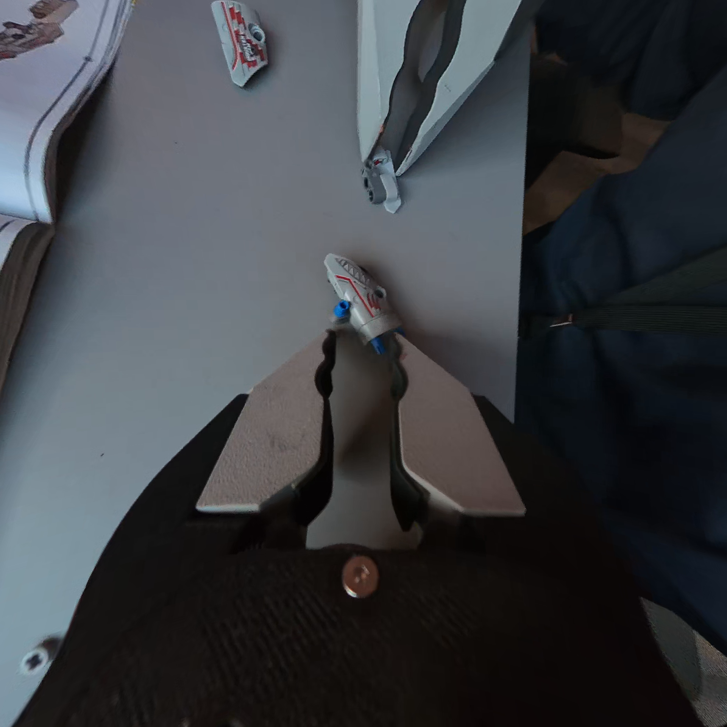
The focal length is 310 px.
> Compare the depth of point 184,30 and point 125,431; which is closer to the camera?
point 125,431
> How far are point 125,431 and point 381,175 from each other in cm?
~17.9 cm
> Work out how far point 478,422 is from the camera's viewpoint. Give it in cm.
~8.5 cm
